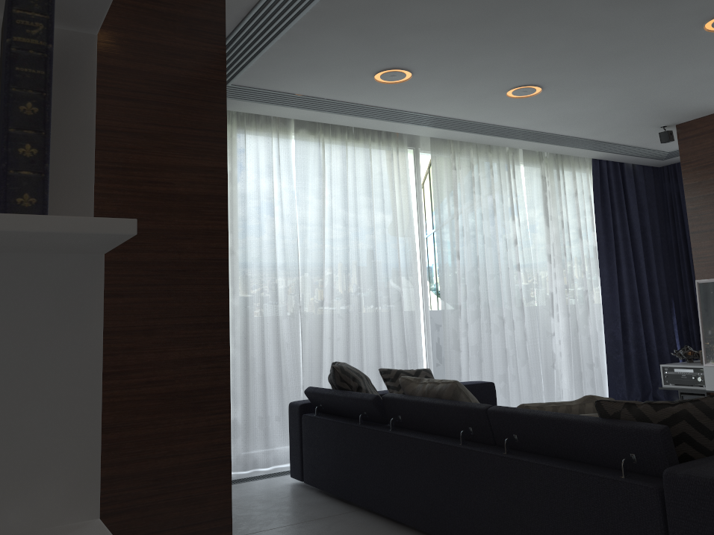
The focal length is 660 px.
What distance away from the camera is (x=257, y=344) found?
4.82 m

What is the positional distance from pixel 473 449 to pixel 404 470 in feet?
1.76

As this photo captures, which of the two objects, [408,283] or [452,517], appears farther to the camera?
[408,283]

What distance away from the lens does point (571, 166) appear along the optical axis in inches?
260

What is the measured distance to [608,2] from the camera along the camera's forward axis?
3.29 m

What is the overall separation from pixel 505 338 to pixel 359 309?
4.83 feet

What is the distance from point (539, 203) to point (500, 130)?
113 cm

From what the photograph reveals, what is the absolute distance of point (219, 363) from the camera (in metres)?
2.90

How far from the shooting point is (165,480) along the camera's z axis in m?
2.74

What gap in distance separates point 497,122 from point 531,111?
337 mm

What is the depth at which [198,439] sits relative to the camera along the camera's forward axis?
2.82 meters

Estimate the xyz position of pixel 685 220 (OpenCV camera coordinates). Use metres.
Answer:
(3.52, -0.51, 7.03)

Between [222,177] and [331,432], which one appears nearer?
[222,177]

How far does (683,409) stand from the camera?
223 cm

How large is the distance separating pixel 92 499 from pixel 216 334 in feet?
6.71

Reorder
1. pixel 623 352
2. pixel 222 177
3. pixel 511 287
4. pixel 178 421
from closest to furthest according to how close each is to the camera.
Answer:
pixel 178 421 → pixel 222 177 → pixel 511 287 → pixel 623 352

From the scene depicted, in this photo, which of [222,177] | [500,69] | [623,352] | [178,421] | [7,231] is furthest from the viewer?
[623,352]

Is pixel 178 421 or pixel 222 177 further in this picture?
pixel 222 177

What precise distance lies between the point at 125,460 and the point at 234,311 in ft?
7.03

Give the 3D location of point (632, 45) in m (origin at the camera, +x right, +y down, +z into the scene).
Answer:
(1.66, -1.33, 3.87)

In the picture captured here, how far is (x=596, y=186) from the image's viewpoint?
6.76m

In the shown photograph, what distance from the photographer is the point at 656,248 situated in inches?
283

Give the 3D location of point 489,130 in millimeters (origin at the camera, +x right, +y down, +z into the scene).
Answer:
(1125, -1165, 5513)
